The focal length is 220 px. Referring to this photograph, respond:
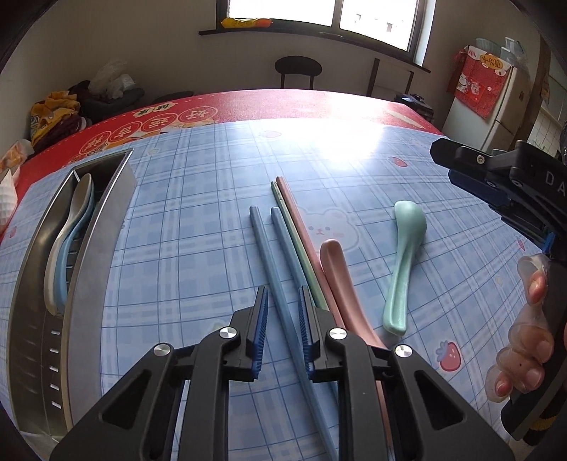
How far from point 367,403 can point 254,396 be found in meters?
0.08

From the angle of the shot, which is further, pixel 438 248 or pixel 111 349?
pixel 438 248

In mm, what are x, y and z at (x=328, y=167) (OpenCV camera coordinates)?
(51, -75, 229)

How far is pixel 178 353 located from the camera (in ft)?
0.23

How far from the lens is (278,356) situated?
0.11 m

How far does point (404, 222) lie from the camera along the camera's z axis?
6.57 inches

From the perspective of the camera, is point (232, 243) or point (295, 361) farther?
point (232, 243)

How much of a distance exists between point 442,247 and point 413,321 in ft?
0.30

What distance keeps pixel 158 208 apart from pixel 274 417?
0.18 m

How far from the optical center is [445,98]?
3.772ft

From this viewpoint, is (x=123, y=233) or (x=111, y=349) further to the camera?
(x=123, y=233)

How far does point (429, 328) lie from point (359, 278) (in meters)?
0.07

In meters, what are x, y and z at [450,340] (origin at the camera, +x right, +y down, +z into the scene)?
(0.129, 0.080, 0.115)

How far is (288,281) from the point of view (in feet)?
0.47

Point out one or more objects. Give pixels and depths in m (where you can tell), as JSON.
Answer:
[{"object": "black chair", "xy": [297, 67], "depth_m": 0.874}, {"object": "pink spoon", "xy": [335, 261], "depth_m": 0.140}, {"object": "steel utensil holder", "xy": [106, 241], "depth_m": 0.129}, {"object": "green chopstick", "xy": [291, 230], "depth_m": 0.164}, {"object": "green spoon", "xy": [403, 255], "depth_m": 0.152}, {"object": "blue spoon", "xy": [61, 275]}]

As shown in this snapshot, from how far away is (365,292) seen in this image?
0.14 m

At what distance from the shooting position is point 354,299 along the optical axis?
0.426 feet

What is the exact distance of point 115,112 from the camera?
0.61 metres
